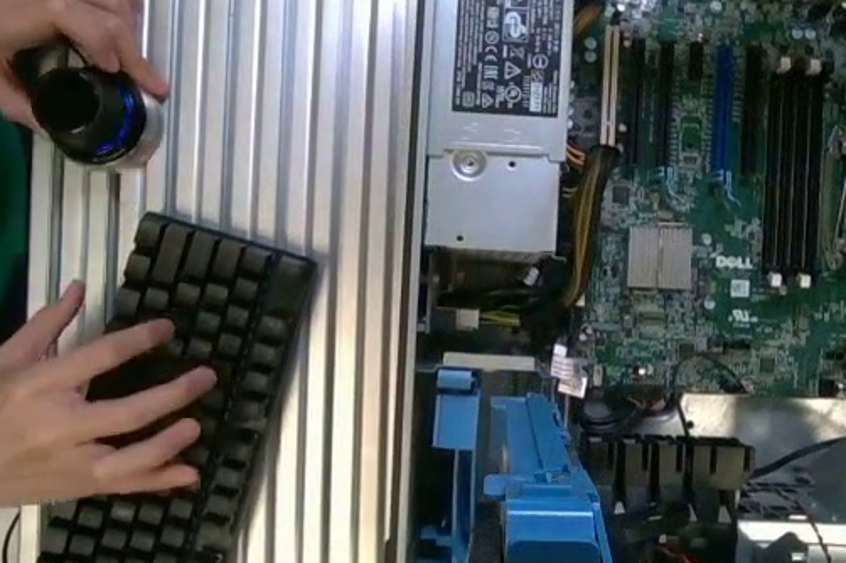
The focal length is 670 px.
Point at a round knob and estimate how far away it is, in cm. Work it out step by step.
Position in the image: (83, 112)
Opposite edges: (52, 142), (111, 72)
Span in pixels = √((111 - 52)² + (142 - 72)²) = 92 px
True span ≈ 6.3 cm
Distance = focal length · true span / span in pixels = 670 · 6.3 / 92 = 45.9 cm
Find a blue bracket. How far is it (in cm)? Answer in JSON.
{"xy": [546, 543], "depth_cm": 12.3}
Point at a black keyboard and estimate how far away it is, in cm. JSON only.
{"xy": [214, 440], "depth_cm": 44.7}
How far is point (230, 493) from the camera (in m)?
0.45
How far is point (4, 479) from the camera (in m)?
0.38
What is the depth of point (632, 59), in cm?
46.3
